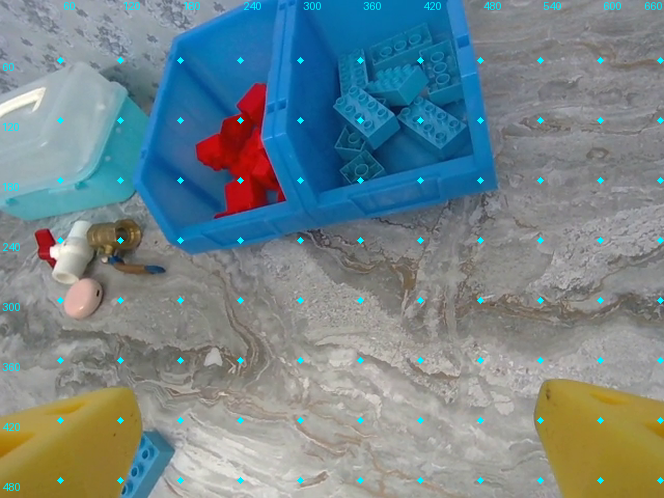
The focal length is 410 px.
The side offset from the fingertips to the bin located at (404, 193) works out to 56 millimetres to the right.
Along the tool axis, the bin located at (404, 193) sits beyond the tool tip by 241 millimetres.
